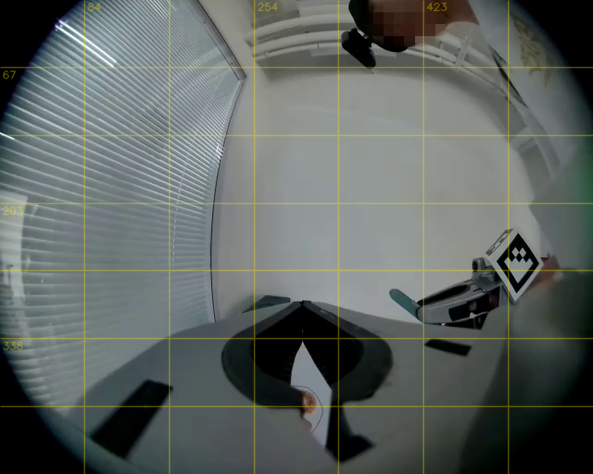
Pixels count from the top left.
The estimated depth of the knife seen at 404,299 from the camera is 0.175 m.
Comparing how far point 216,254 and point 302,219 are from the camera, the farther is point 302,219.
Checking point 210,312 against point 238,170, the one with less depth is point 210,312.
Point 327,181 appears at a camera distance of 0.665 m.
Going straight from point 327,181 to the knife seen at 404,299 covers 0.615 m.
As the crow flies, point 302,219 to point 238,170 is 0.403 m.
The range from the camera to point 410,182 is 0.578 m.
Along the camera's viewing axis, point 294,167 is 0.704 m out.
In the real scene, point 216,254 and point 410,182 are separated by 0.970 m, point to point.
